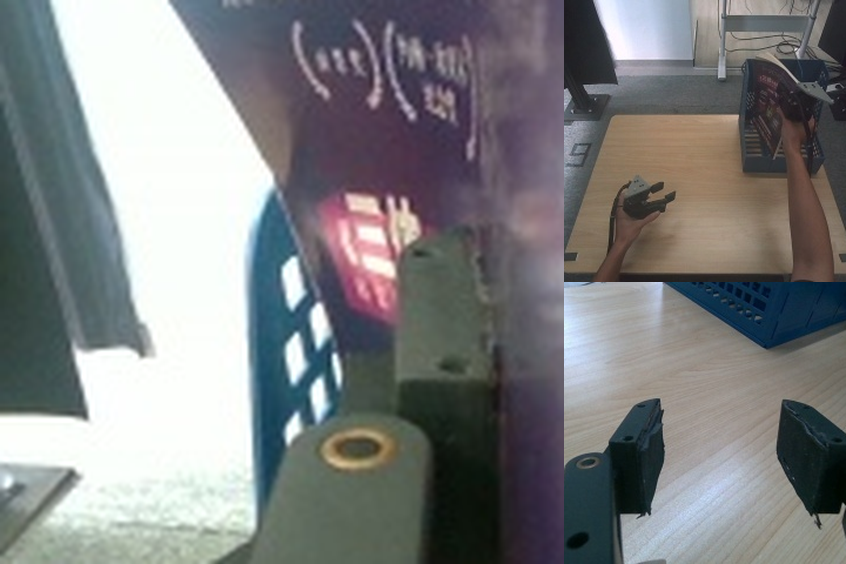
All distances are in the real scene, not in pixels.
straight-line distance point column 94, row 178 to point column 221, row 516:
2.3 feet
direct distance point column 56, row 296–point column 406, row 473:
4.9 feet
range to point column 14, row 351:
5.2 feet
depth at point column 56, row 296:
5.1 feet
point column 47, row 473 distance from lens:
5.8 feet
point column 94, row 178 depth (from camera):
6.1 feet
more distant of point column 221, row 516 / point column 204, row 183:
Point column 204, row 183
